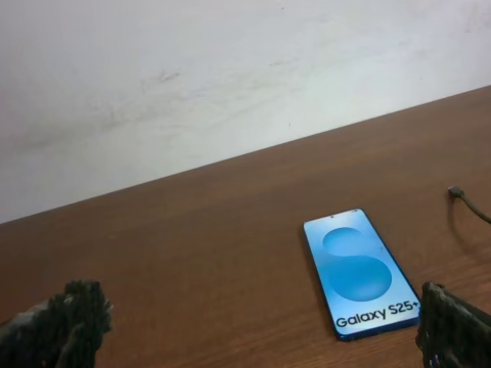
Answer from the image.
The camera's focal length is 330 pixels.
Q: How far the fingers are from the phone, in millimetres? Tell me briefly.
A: The phone is located 221 millimeters from the end effector's fingertips.
